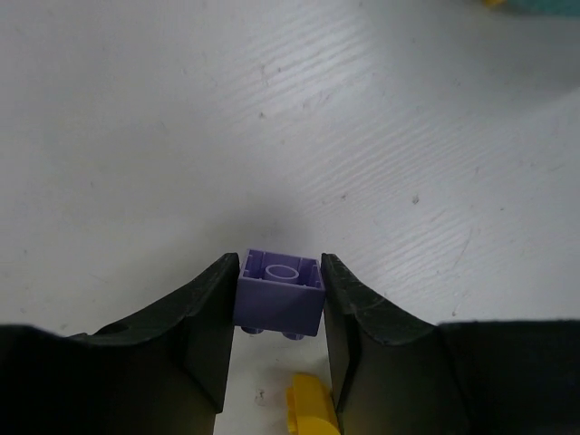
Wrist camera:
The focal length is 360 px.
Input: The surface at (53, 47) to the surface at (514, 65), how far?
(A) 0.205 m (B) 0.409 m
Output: A
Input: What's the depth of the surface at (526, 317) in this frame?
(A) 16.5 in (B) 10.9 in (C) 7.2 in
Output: C
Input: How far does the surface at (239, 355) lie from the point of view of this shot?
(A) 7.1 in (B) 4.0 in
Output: A
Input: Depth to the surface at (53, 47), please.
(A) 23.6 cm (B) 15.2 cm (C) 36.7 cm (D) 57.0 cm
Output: B
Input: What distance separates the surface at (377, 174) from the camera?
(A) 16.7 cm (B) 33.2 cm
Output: A
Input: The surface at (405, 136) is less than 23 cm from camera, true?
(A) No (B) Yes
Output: B
